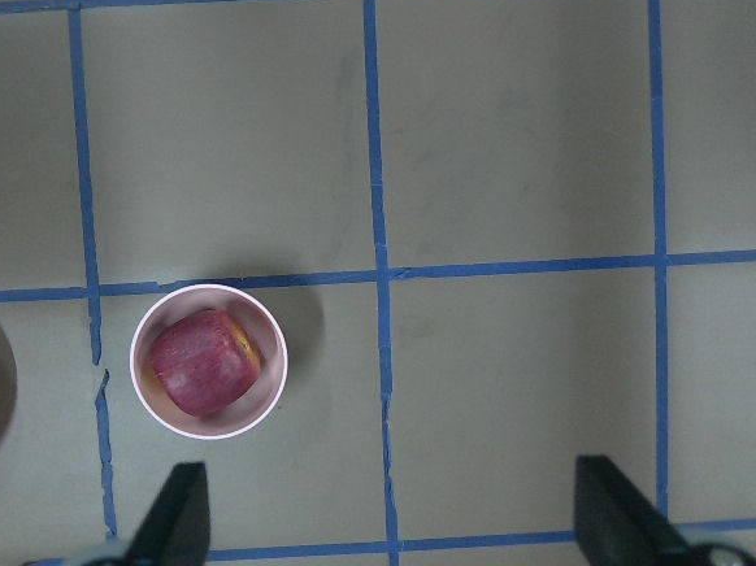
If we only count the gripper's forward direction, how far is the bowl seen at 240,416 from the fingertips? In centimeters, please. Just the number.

30.7

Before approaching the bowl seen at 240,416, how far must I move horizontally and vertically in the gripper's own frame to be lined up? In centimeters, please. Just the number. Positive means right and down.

[-9.5, 10.1]

